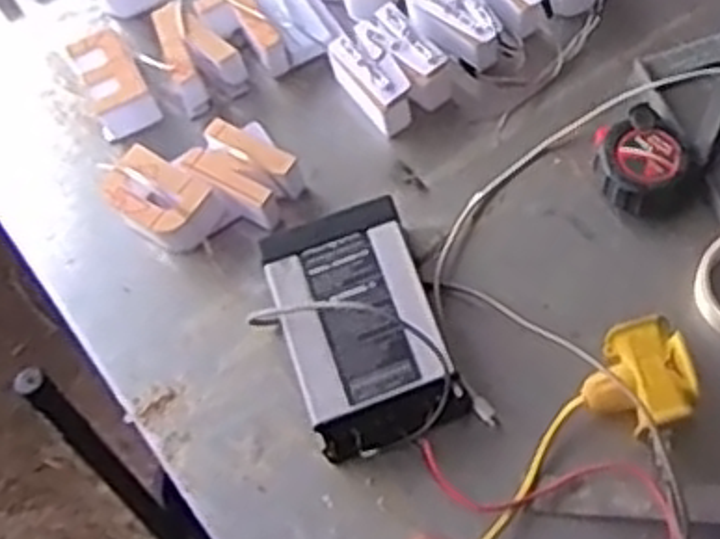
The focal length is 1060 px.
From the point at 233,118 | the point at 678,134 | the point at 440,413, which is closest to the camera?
the point at 440,413

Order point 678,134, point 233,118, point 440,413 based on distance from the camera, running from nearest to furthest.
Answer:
point 440,413 → point 678,134 → point 233,118

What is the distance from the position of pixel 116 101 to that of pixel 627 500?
1.818 ft

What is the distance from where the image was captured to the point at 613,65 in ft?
3.031

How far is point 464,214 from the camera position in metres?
0.887

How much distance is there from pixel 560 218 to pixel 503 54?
6.55 inches

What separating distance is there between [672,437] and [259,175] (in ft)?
1.274

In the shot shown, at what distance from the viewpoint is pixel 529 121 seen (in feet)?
3.003

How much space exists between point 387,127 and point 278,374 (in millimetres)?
234

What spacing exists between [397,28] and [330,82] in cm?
8.5

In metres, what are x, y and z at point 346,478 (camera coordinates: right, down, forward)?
(-0.008, 0.154, 0.801)

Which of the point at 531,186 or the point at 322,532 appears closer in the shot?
the point at 322,532

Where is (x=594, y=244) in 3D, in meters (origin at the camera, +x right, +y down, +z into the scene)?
(0.193, -0.020, 0.854)

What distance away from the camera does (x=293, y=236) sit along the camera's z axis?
85.1 centimetres

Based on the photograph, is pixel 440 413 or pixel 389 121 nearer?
pixel 440 413

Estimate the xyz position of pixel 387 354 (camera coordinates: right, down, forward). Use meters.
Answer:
(0.022, 0.062, 0.787)

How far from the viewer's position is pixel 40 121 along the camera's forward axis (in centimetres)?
110.9

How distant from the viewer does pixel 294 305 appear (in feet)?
2.667

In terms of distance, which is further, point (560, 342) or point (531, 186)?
point (531, 186)

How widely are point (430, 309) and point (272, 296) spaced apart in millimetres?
125

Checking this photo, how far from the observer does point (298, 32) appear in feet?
3.143

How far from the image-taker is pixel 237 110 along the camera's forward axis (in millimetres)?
965

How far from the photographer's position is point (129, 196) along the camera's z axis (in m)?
0.921
